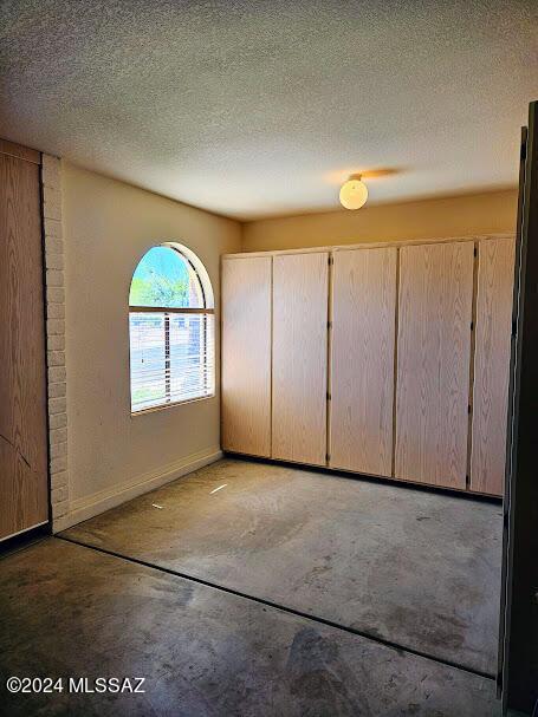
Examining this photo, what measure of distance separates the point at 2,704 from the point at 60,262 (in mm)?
2465

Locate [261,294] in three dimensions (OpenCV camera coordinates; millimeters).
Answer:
(-69, -625, 4660)

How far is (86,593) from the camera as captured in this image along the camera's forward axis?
2.50 m

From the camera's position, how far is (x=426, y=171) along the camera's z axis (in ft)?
11.2

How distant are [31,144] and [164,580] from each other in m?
2.70

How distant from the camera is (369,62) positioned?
1.96 metres

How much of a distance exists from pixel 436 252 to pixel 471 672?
2.92m

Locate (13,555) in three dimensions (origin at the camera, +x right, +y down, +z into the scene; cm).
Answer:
(-155, 120, 290)

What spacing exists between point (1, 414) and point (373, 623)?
240 centimetres

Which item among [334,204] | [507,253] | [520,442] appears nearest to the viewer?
[520,442]

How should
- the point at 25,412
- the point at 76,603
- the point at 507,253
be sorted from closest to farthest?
1. the point at 76,603
2. the point at 25,412
3. the point at 507,253

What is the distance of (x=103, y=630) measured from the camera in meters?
2.21

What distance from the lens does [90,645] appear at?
2.11 m

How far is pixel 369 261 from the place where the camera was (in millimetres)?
4121

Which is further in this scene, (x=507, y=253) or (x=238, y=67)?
(x=507, y=253)

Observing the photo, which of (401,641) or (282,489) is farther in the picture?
(282,489)

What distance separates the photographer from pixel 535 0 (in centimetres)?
159

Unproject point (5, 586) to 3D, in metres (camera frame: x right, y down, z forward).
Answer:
(-1.42, 1.23, 2.56)

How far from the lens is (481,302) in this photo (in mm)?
3723

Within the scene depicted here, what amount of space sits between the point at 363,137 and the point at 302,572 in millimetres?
2544

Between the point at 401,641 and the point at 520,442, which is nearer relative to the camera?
the point at 520,442

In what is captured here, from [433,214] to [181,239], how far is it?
2291 mm

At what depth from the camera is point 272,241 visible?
16.7 feet
